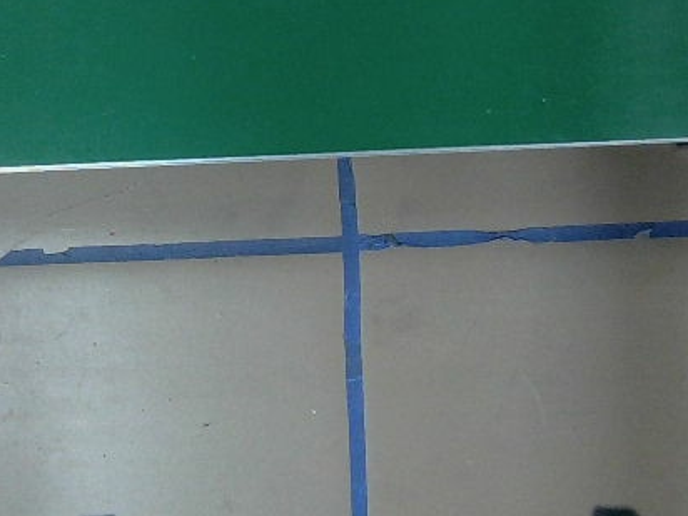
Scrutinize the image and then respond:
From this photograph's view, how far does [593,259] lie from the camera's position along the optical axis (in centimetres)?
48.7

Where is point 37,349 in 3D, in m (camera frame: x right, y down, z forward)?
(-0.194, 0.058, 0.478)

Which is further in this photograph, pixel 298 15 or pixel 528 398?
pixel 528 398

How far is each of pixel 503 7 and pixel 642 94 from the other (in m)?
0.084

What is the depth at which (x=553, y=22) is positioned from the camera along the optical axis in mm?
404

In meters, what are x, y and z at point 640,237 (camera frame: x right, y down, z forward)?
(0.182, -0.012, 0.487)

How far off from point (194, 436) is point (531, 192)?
260 millimetres

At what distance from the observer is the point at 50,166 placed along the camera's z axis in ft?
1.297

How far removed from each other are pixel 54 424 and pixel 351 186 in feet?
0.792

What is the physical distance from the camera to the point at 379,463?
1.610 ft

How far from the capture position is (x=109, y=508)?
1.597ft

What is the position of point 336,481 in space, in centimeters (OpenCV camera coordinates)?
(-0.5, 14.1, 49.1)

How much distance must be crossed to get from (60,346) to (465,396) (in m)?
0.256

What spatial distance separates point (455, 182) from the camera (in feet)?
1.576

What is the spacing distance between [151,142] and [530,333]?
25.8 centimetres

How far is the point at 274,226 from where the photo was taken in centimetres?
47.8

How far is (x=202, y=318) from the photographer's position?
18.90 inches

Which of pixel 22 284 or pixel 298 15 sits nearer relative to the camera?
pixel 298 15

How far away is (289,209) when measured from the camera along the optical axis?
1.567 feet

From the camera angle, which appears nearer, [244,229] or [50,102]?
[50,102]

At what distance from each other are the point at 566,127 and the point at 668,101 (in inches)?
2.13
